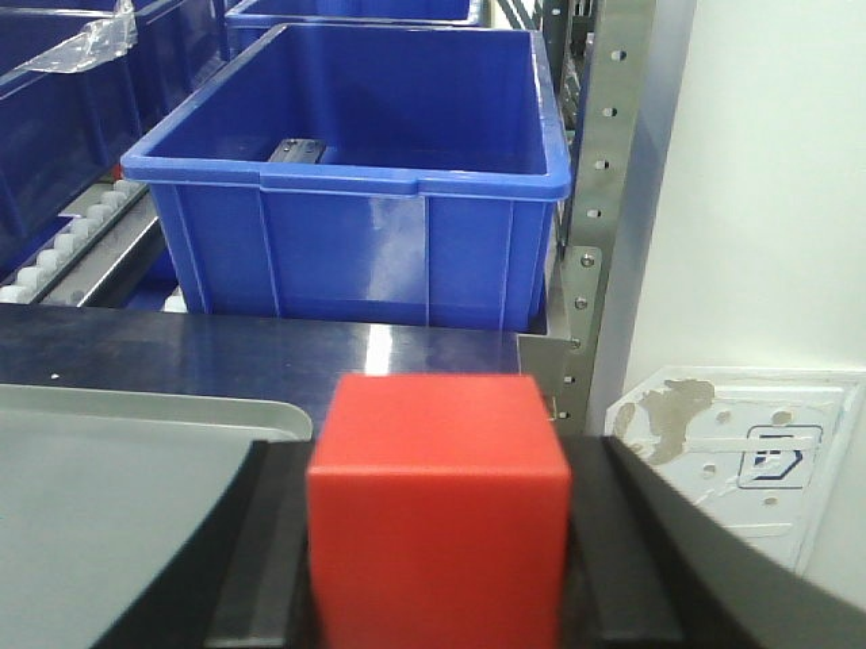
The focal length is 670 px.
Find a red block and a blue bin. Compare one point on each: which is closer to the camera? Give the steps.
Red block: at (440, 479), depth ≈ 7.9 cm
Blue bin: at (420, 222), depth ≈ 53.3 cm
Depths: 7.9 < 53.3
Closer to the camera: red block
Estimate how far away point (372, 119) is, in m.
0.94
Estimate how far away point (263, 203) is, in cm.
53.2
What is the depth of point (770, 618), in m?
0.06
